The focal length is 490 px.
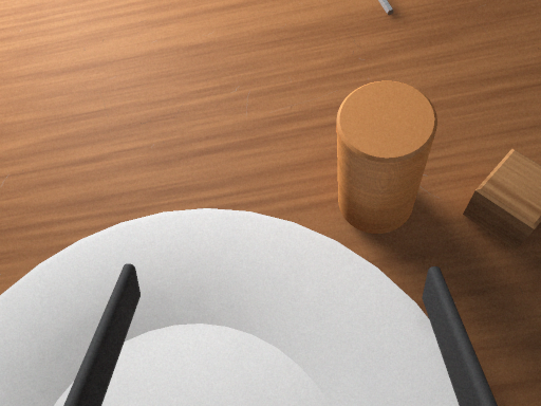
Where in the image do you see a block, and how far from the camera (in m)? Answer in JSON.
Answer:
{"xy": [508, 200], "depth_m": 0.200}

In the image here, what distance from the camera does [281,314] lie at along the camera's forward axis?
0.211 meters

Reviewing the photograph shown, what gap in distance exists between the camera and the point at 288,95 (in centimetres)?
27.3

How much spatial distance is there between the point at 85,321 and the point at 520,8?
0.940ft

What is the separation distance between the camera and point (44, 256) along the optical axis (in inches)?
9.81

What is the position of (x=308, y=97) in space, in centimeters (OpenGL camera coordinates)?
(2.1, 5.9, -27.1)

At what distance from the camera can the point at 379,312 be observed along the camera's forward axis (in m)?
0.200

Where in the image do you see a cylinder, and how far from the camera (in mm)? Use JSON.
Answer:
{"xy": [383, 153], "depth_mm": 171}

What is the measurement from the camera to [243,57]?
290mm

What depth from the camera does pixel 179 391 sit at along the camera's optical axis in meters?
0.207

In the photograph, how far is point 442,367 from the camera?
187mm

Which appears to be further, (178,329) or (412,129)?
(178,329)

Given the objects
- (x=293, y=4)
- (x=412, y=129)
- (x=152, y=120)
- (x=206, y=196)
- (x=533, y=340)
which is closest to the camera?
(x=412, y=129)

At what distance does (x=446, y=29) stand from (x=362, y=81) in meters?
0.060

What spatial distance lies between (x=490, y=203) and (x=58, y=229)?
21.0cm

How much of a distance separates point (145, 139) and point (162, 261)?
8.2cm

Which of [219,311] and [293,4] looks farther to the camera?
[293,4]

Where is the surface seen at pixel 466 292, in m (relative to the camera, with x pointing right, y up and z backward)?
(0.086, -0.039, -0.213)

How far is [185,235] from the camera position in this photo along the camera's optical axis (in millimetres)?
228
